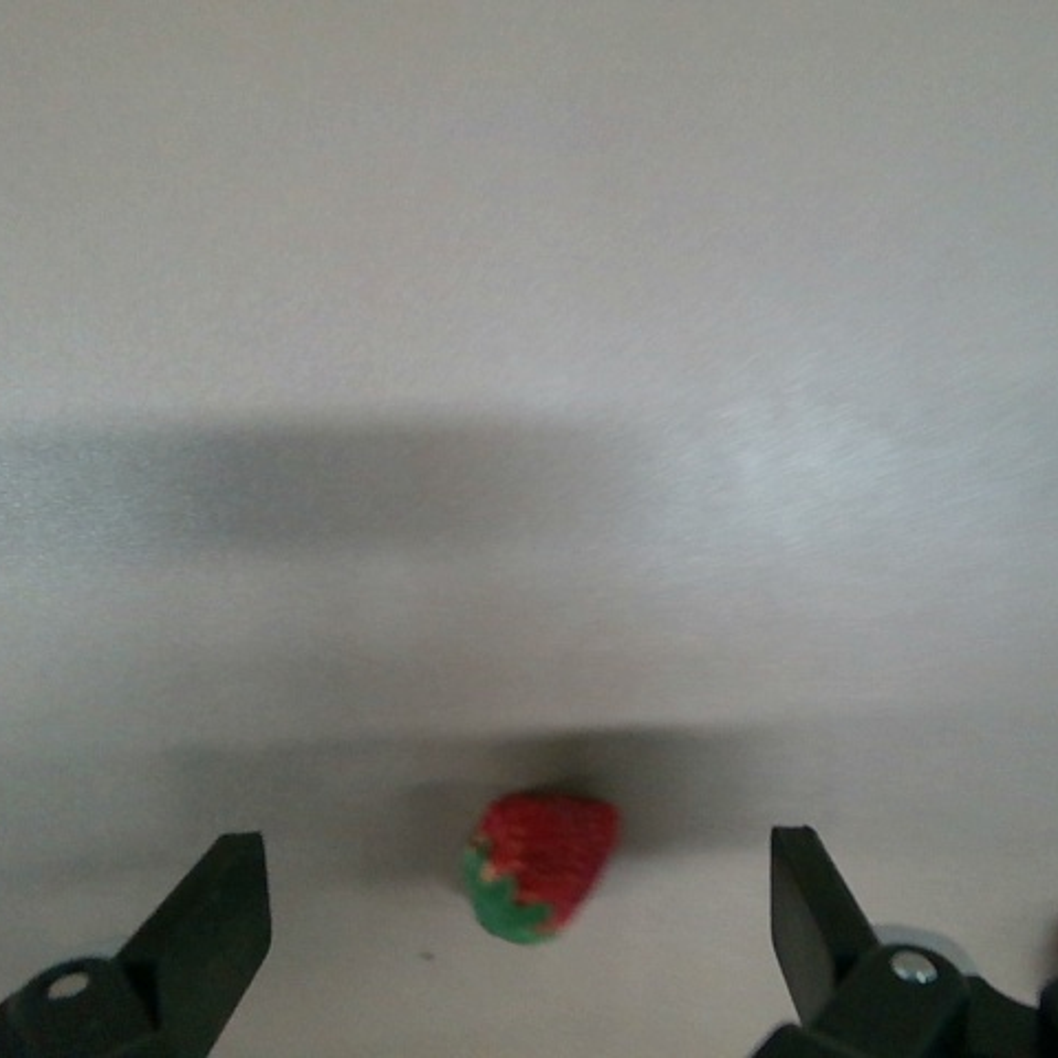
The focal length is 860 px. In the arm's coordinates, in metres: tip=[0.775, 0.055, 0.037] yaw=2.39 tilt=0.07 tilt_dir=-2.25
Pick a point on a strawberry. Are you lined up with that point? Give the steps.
Strawberry: pixel (538, 849)
Going straight down, the gripper lands at: (531, 771)
Offset right in the picture ≈ 0.002 m
Offset up in the picture ≈ -0.011 m
Picture right, in the arm's axes = (cos(yaw), sin(yaw)) = (cos(2.39), sin(2.39)) = (-0.731, 0.683)
Picture up, in the arm's axes = (-sin(yaw), cos(yaw)) = (-0.683, -0.731)
Move = offset right · picture right + offset up · picture up = 0.002 · (-0.731, 0.683) + (-0.011) · (-0.683, -0.731) = (0.006, 0.009) m
Target = tip + move = (0.775, 0.055) + (0.006, 0.009) = (0.781, 0.064) m
Length of the move = √(0.006² + 0.009²) = 0.011 m
Lined up (within 0.02 m)? 0.011 < 0.02, so yes
